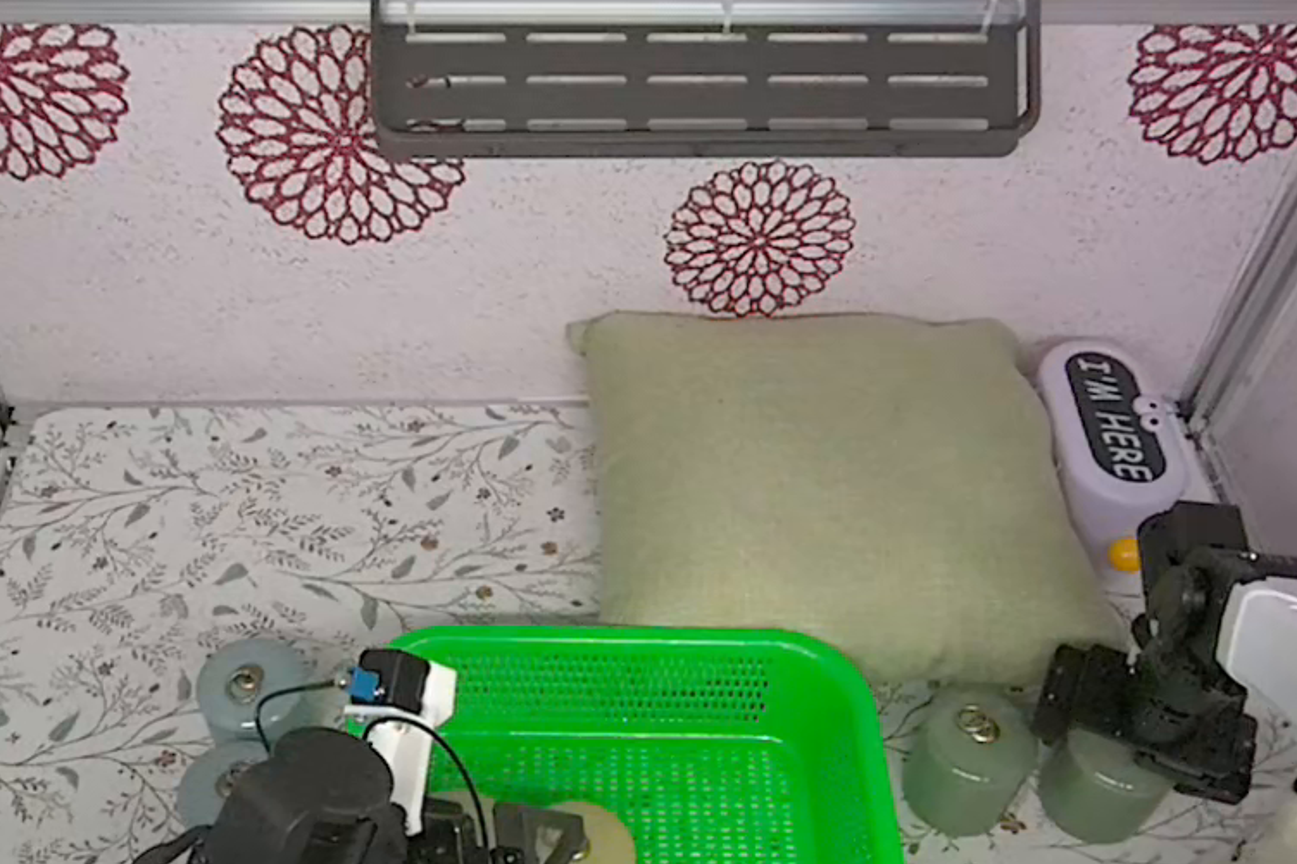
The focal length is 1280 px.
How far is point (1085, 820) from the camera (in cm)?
96.6
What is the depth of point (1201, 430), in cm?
128.3
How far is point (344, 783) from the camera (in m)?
0.560
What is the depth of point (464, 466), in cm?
120.2
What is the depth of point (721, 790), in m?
0.983
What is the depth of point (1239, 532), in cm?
79.2
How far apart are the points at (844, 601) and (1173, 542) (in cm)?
23.3
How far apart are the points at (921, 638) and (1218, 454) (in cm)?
52.2
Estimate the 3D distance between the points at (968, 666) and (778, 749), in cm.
15.7
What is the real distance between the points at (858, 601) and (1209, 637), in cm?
29.1
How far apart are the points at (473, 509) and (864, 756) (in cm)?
42.9
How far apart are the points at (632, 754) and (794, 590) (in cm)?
18.0
